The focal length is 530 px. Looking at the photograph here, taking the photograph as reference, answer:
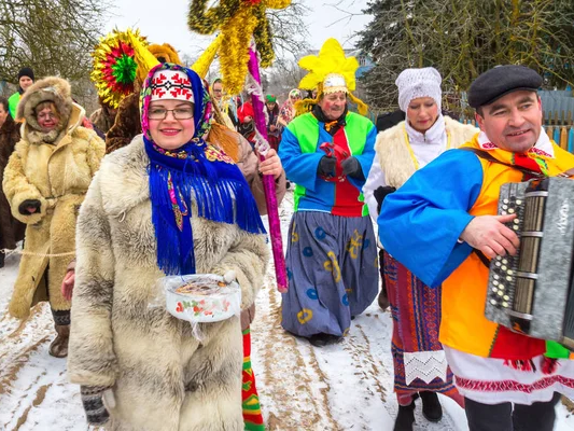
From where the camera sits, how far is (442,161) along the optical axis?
2.15 m

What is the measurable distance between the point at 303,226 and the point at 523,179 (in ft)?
8.82

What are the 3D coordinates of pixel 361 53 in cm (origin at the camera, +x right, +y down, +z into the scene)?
(300, -655, 2129)

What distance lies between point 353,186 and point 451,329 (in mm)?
2561

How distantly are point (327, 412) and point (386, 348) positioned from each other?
1.16 metres

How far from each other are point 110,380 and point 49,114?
312 centimetres

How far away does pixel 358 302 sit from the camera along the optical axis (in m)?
4.86

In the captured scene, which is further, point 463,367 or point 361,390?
point 361,390

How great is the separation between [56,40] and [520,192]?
16.3m

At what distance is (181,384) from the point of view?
84.9 inches

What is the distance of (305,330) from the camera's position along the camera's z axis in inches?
176

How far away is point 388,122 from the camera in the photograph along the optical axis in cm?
461

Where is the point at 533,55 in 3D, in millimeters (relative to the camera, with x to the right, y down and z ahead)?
(4895, -3174, 10380)

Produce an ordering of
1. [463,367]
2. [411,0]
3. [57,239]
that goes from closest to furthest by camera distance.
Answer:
1. [463,367]
2. [57,239]
3. [411,0]

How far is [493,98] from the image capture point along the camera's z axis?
2029mm

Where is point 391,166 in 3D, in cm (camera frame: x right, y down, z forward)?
(68, -32, 344)

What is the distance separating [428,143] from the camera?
344cm

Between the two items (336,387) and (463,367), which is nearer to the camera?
(463,367)

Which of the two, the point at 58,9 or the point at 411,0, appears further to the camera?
the point at 58,9

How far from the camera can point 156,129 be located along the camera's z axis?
225 centimetres

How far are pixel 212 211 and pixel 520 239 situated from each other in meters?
1.21

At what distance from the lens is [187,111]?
2296 millimetres

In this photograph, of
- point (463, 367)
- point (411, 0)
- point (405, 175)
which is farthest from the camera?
point (411, 0)
